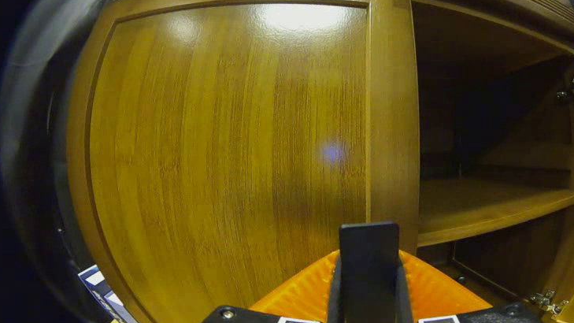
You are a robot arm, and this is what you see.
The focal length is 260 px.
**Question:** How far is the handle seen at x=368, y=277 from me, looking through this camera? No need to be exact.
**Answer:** 11 cm.

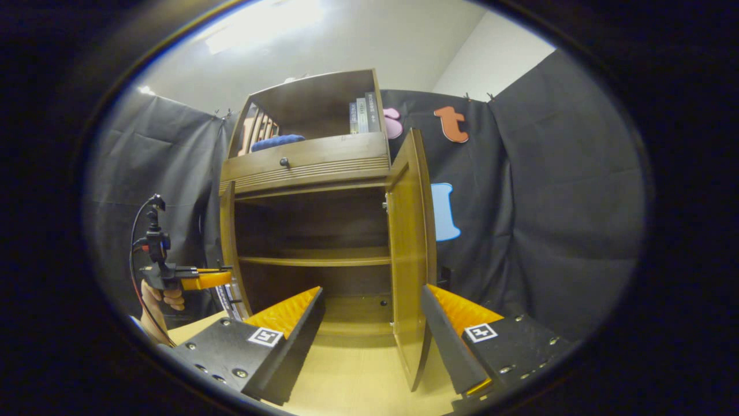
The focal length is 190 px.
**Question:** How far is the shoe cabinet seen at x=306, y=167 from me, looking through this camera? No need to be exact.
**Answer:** 46 cm.

